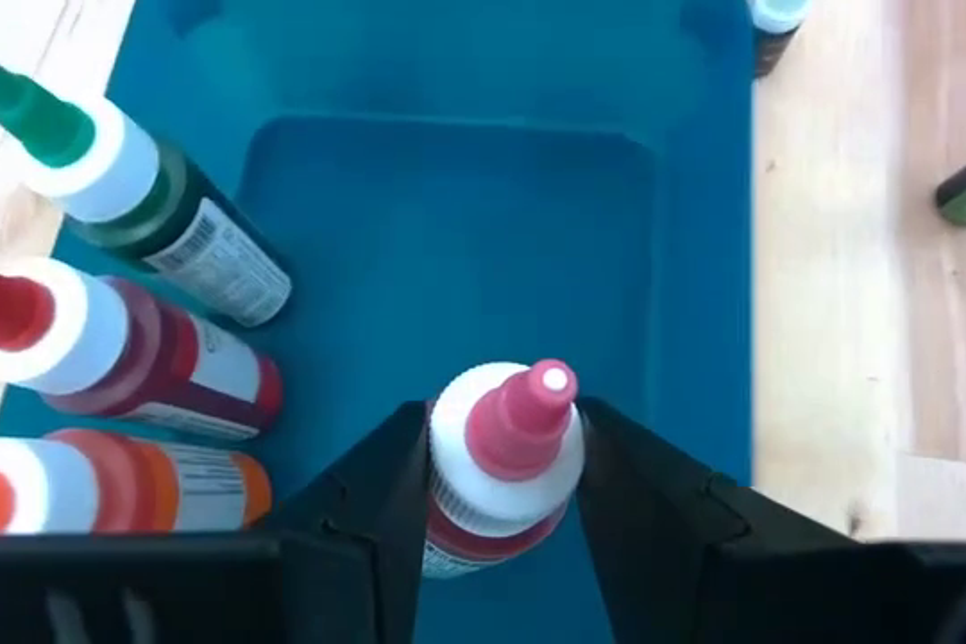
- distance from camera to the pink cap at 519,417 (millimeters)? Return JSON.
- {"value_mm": 81}
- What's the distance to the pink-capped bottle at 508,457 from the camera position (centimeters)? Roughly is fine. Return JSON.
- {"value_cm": 9}
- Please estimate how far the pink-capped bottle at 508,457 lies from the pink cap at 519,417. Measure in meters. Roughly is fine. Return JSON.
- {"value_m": 0.01}
